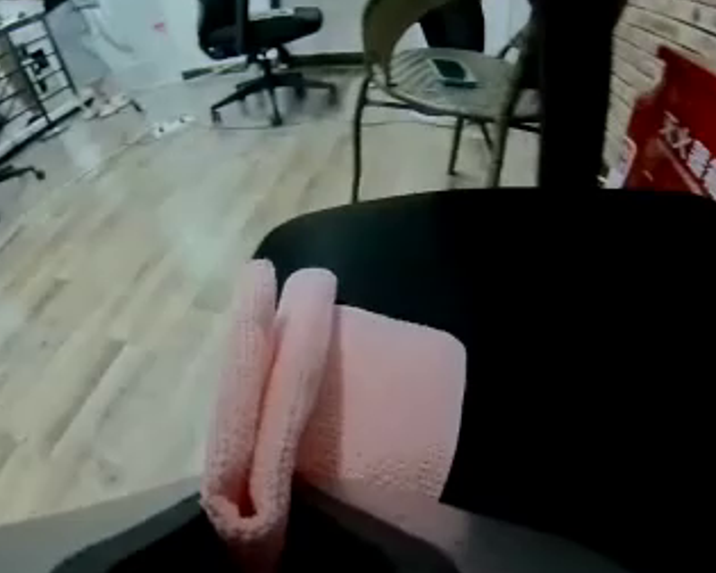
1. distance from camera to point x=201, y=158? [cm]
128 cm
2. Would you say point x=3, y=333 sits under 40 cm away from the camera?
No
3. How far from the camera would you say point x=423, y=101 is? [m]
0.58 m
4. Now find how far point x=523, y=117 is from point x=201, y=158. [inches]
47 in
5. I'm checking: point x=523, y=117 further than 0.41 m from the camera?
Yes
